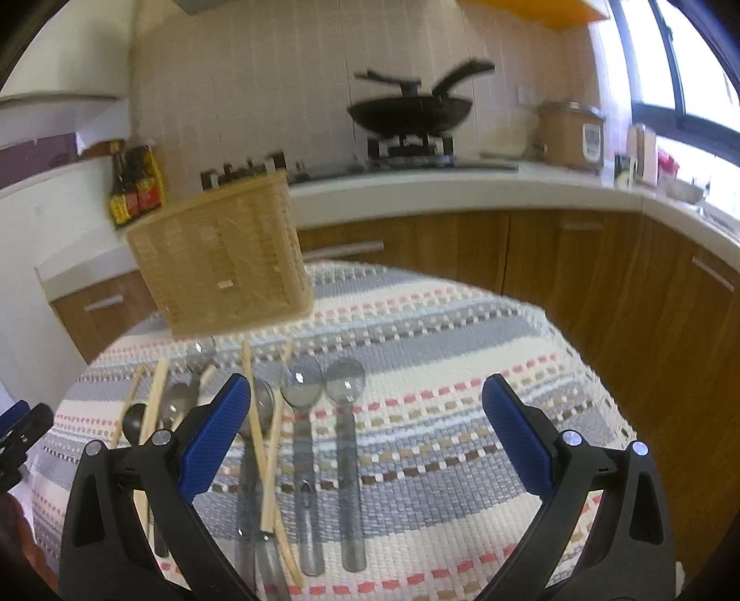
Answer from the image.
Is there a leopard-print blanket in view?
no
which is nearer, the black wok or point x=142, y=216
the black wok
